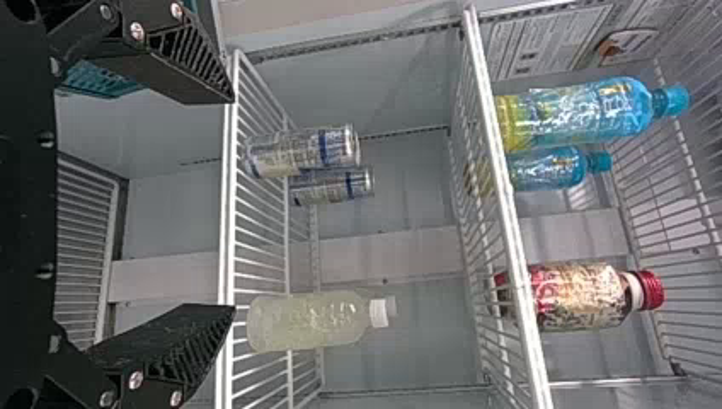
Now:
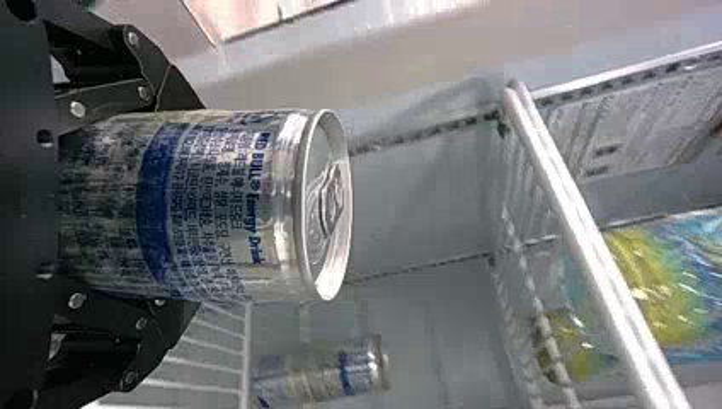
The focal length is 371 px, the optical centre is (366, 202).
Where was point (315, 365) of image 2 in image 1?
[332, 180]
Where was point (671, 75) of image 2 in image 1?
[565, 10]
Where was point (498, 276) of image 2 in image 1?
[451, 142]
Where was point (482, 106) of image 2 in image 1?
[451, 18]
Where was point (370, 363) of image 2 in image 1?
[365, 180]
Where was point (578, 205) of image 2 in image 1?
[485, 78]
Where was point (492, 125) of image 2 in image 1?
[457, 30]
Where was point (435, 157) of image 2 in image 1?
[419, 49]
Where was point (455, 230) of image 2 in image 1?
[426, 105]
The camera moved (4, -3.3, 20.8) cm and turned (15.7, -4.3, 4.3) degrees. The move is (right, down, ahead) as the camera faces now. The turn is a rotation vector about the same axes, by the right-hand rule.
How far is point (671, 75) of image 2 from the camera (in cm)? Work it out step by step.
Match in image 1: (565, 10)
Lens distortion: small
Without the rotation = (565, 10) rotated by (-15.7, 4.3, -4.3) degrees = (569, 107)
Shift in x = 569 − 671 = -102 px
Pixels from centre = 569 − 366 = 203 px
Depth = (focal length × move right − pixels from centre × move ahead) / shift = (371 × 4 − 203 × 20.8) / (-102) = (1484 − 4222.4) / (-102) = -2738.4 / (-102) = 26.8 cm
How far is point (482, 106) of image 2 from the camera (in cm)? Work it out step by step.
Match in image 1: (451, 18)
Lens distortion: small
Without the rotation = (451, 18) rotated by (-15.7, 4.3, -4.3) degrees = (462, 124)
Shift in x = 462 − 482 = -20 px
Pixels from centre = 462 − 366 = 96 px
Depth = (focal length × move right − pixels from centre × move ahead) / shift = (371 × 4 − 96 × 20.8) / (-20) = (1484 − 1996.8) / (-20) = -512.8 / (-20) = 25.6 cm
